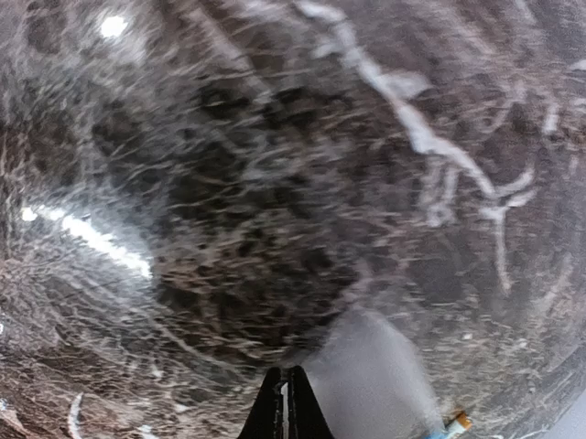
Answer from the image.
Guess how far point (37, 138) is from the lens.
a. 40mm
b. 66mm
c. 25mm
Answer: b
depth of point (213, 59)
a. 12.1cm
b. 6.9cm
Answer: b
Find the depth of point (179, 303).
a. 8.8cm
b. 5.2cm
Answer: a
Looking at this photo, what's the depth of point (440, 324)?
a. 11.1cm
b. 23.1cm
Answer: a
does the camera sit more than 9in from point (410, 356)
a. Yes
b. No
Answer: b
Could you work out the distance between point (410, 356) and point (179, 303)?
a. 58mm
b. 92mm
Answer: b
